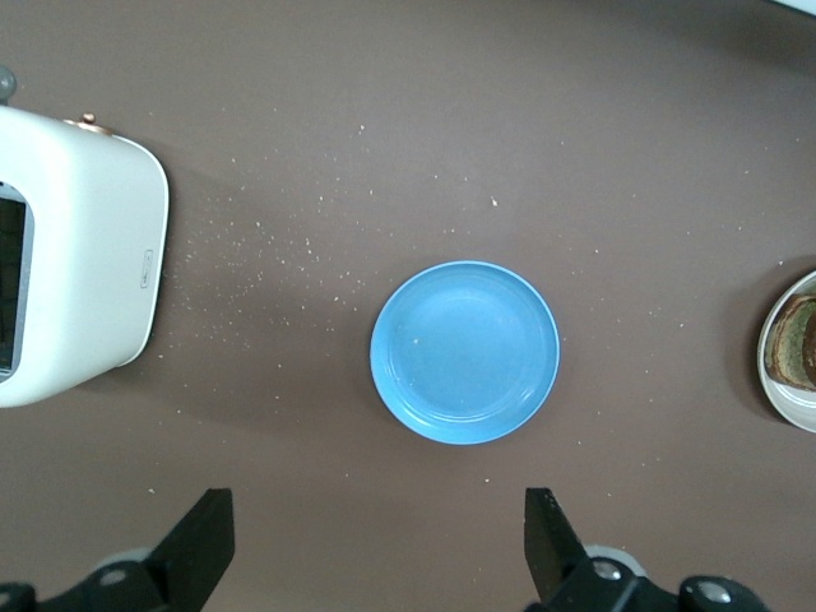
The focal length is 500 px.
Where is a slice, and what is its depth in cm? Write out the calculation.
Location: (786, 338)
Opposite edges: (790, 298), (790, 385)
Size in pixels = 385 - 298 = 87 px
Real size ~ 9.6 cm
Distance from the camera = focal length * real size / size in pixels = 500 * 9.6 / 87 = 55.2 cm
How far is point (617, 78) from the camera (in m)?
0.50
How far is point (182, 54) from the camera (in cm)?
47.7
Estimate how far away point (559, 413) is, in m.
0.56
